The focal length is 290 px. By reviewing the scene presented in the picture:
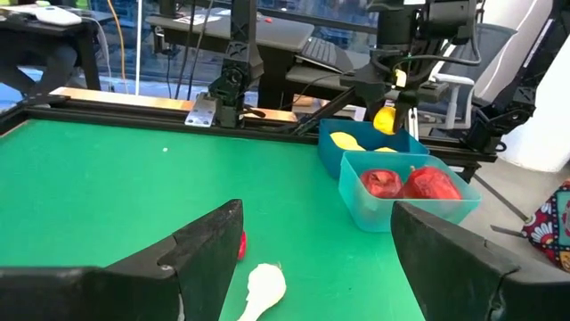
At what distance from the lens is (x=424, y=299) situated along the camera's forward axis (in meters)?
0.082

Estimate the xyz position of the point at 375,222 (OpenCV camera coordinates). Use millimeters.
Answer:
(122, 81, 399)

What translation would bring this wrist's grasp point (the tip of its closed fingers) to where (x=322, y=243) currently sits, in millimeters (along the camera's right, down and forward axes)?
(37, 89, 278)

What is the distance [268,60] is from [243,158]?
412 millimetres

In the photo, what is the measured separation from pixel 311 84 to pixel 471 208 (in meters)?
0.565

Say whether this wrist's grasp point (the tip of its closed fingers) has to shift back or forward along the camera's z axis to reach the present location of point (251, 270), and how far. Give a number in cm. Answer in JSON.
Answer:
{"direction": "forward", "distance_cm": 22.5}

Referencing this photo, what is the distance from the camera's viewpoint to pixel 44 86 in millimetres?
2194

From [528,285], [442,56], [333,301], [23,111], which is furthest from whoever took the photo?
[23,111]

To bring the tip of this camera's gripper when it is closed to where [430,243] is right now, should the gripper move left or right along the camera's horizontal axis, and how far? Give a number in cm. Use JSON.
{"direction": "right", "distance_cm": 2.9}

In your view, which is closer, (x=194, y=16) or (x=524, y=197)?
(x=194, y=16)

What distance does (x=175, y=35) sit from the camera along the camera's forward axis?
2.805 feet

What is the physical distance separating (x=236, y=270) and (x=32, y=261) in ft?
0.701

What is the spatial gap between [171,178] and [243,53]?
0.255 metres

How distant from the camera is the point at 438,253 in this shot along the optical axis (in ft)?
0.247

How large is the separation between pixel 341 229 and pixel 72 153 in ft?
1.464

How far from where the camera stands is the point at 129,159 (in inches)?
18.88

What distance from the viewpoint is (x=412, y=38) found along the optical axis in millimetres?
438

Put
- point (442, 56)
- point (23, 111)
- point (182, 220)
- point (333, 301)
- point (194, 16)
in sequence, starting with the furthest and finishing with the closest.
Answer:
point (194, 16)
point (23, 111)
point (442, 56)
point (182, 220)
point (333, 301)

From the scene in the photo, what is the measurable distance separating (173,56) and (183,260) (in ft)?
3.365

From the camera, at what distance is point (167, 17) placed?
0.858 m

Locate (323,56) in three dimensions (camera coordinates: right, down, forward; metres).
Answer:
(0.122, -0.361, 0.973)

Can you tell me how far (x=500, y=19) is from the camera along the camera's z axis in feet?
8.514

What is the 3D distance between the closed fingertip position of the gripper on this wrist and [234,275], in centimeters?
25.2

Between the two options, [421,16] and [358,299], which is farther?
[421,16]

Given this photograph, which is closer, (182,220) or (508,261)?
(508,261)

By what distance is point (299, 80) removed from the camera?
85.2cm

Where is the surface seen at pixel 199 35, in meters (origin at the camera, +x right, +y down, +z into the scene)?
(-0.256, -0.375, 0.838)
